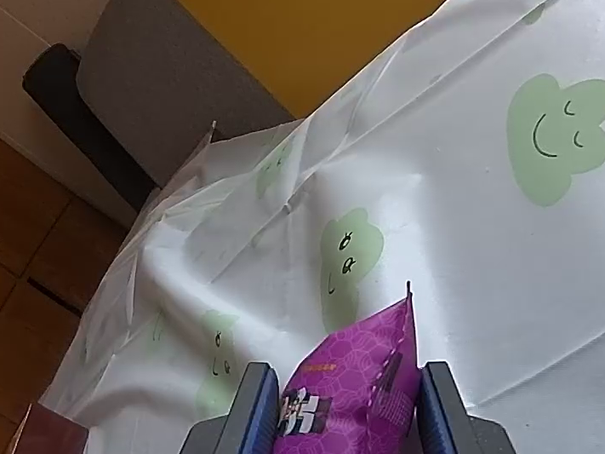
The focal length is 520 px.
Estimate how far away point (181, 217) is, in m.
0.508
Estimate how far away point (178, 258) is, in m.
0.416
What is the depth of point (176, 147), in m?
1.039
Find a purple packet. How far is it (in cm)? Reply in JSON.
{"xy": [345, 431], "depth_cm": 10.3}
